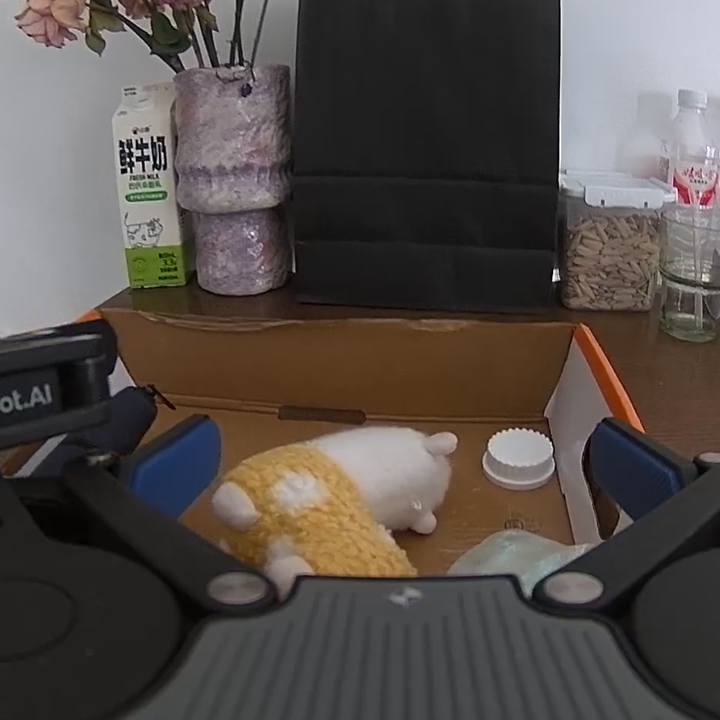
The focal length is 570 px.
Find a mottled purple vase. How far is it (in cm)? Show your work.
Pixel: (242, 248)
Edges: (239, 212), (246, 294)
Size in pixels = √((246 - 239)² + (294 - 212)²) = 82 px
Actual size ≈ 8.8 cm
Depth = focal length · actual size / size in pixels = 570 · 8.8 / 82 = 61.2 cm
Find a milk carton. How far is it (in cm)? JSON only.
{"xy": [152, 224], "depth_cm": 59.6}
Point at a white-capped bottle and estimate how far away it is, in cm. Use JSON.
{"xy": [690, 147], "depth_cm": 53.5}
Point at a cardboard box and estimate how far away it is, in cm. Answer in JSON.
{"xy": [272, 380], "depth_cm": 36.6}
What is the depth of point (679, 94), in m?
0.54
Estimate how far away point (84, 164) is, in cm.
68.5
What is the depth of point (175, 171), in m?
0.59
